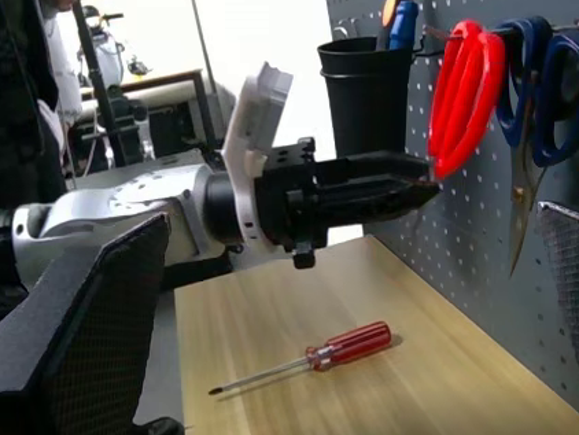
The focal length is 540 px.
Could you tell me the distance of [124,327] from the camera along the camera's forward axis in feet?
0.263

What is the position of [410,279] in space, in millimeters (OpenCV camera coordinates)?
(149, 75, 663)

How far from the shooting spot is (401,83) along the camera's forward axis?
44.3 cm

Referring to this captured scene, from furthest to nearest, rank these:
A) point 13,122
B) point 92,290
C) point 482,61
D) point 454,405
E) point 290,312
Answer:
point 13,122 > point 290,312 > point 454,405 > point 482,61 > point 92,290

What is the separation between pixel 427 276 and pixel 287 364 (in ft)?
0.674

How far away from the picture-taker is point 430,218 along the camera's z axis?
0.586 m

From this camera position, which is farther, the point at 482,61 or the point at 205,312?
the point at 205,312

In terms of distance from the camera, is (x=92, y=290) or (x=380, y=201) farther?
(x=380, y=201)

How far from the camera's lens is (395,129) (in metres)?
0.465

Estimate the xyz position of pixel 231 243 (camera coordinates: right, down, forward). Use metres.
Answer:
(-0.039, 0.017, 0.371)

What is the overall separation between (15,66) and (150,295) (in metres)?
0.924

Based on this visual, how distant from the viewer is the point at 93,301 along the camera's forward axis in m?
0.070

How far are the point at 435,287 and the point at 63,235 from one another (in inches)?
16.89

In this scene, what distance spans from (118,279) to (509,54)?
29.9 centimetres

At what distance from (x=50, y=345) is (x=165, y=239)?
0.043 meters

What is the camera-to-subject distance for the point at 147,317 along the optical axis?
0.092 meters

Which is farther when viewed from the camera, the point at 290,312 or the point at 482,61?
the point at 290,312

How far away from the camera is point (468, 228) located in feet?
1.652

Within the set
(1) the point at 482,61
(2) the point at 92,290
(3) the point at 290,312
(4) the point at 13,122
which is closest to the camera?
(2) the point at 92,290

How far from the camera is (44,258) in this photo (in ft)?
1.098

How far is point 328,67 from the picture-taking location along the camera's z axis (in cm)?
45.8

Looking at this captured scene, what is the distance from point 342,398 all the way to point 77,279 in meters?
0.452

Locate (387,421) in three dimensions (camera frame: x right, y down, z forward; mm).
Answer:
(81, 168, 449)
